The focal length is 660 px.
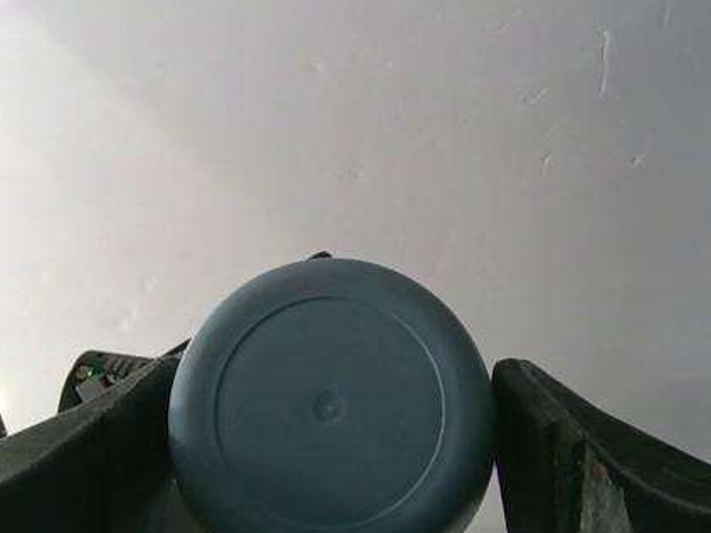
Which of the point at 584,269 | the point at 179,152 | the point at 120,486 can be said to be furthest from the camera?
the point at 179,152

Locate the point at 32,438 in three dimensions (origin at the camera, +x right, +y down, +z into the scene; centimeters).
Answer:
(-4.6, 2.4, 9.4)

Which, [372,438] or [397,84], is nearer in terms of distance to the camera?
[372,438]

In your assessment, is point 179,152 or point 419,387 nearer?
point 419,387

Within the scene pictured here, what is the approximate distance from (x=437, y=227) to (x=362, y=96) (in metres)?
0.15

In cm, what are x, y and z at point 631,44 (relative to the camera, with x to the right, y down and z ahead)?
(25.0, -20.1, 59.7)

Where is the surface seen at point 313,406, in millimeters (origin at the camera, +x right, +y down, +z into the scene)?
(-8, 26, 123)

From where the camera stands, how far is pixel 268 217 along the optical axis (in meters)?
0.72

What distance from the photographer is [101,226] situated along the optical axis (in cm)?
75.8

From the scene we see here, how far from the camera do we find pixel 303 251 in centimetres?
71.8

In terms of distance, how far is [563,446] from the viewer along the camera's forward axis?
101mm

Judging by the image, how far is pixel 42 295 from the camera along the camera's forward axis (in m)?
0.80

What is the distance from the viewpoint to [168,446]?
13.1 centimetres

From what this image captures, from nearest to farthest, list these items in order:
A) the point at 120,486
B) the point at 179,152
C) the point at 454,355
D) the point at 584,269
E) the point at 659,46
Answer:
the point at 120,486
the point at 454,355
the point at 659,46
the point at 584,269
the point at 179,152

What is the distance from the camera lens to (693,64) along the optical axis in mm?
590

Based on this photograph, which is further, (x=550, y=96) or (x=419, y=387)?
(x=550, y=96)

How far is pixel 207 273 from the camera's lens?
748 mm

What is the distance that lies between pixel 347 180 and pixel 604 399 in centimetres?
36.0

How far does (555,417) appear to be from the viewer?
10.6cm

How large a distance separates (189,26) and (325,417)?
634 mm

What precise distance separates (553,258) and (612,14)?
0.23 metres

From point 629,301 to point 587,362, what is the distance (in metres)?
0.08
